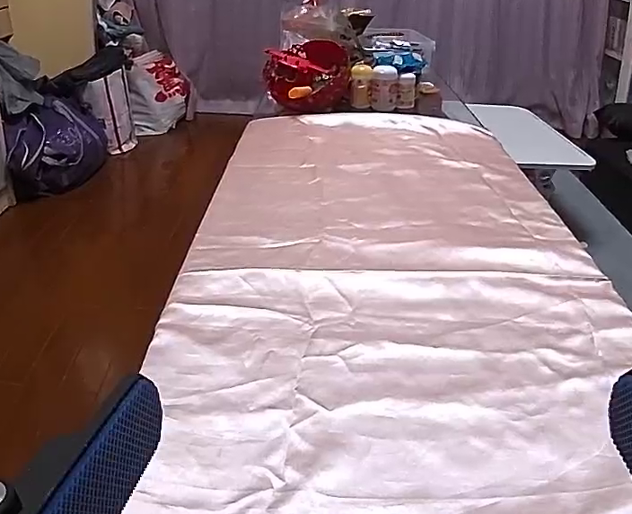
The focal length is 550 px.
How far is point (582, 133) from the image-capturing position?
247.9 cm

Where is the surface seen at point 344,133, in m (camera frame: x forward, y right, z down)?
(1.111, 0.056, -0.252)

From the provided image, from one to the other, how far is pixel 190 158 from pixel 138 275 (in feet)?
2.876

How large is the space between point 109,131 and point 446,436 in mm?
2093

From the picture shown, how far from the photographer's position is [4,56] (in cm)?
174.5

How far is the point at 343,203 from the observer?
2.714ft

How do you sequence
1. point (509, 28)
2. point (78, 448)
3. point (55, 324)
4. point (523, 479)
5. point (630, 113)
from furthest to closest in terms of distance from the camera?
point (509, 28) > point (630, 113) > point (55, 324) > point (523, 479) > point (78, 448)

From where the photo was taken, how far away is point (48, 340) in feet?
3.866

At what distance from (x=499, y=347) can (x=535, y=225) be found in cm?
29.9

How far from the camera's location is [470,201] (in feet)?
2.739

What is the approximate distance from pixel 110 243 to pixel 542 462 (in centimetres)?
143.0

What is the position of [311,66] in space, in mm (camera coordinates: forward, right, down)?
(1265, -18, -450)

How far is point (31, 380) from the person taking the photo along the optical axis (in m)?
1.061

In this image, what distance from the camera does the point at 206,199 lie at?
1.825 meters

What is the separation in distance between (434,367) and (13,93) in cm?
186.0

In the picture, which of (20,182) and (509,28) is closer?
(20,182)

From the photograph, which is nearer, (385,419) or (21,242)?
(385,419)

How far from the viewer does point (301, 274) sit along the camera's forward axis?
2.156 ft

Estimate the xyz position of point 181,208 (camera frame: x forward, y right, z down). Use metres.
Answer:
(1.780, -0.443, -0.156)

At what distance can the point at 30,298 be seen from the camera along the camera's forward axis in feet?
4.324

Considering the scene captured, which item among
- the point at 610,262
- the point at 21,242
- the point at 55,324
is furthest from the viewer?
the point at 21,242

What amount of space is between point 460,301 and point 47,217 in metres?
1.558

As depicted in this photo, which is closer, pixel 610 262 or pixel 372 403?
pixel 372 403
